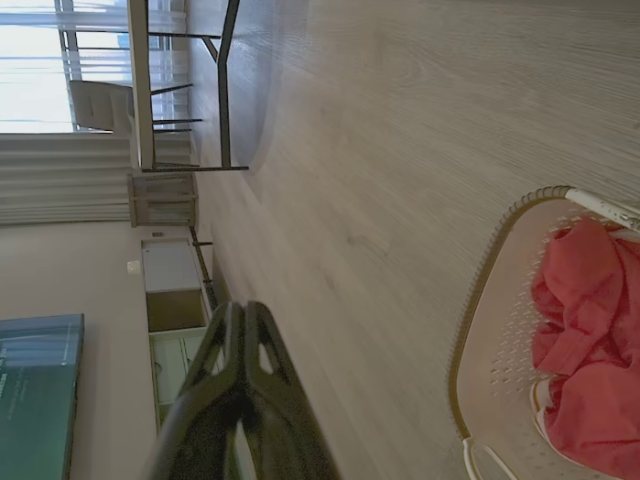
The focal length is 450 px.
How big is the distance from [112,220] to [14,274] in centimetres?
107.4

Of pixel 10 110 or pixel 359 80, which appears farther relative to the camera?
pixel 10 110

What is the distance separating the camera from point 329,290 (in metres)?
1.24

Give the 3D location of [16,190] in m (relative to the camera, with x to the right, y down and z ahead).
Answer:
(-2.754, -0.458, 3.713)

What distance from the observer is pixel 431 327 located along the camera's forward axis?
0.82 metres

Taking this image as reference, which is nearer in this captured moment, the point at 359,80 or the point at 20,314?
the point at 359,80

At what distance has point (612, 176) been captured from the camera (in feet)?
1.68

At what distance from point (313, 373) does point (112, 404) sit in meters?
1.61

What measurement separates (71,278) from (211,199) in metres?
1.43

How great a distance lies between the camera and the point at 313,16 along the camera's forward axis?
120.6cm

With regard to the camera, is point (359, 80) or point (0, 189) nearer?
point (359, 80)

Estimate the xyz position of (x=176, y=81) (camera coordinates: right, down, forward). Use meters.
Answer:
(-1.191, -1.320, 3.627)

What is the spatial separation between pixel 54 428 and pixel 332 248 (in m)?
1.96

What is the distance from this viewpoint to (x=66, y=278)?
10.912ft

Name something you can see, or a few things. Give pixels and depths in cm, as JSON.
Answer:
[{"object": "dark-legged table", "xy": [140, 70], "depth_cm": 155.3}, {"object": "basket", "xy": [498, 426], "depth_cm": 51.8}]

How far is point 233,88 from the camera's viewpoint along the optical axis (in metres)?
2.16

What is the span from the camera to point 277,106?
1528mm

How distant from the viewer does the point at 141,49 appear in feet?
5.00
